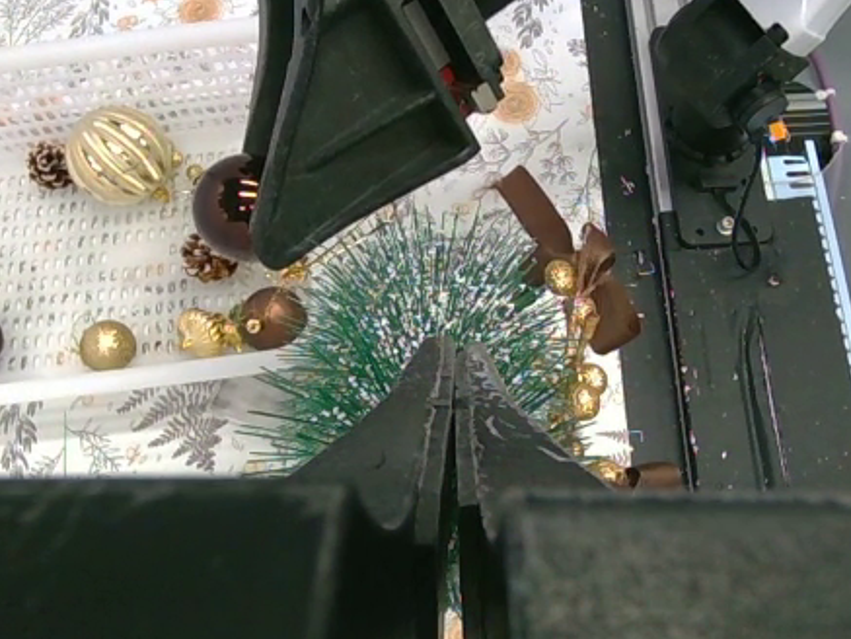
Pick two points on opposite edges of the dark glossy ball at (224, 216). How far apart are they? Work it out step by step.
Actual span ≈ 3.3 cm
Endpoints: (221, 254), (230, 157)
Apparent span = √((230 − 221)² + (254 − 157)²) = 97 px
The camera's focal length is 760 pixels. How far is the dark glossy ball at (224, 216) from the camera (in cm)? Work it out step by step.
Depth = focal length × actual span / apparent span = 760 × 3.3 / 97 = 25.9 cm
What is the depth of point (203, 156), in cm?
63.5
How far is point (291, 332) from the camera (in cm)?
53.3
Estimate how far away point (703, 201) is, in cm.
58.5
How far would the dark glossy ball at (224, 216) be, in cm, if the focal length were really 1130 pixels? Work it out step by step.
Depth = focal length × actual span / apparent span = 1130 × 3.3 / 97 = 38.4 cm
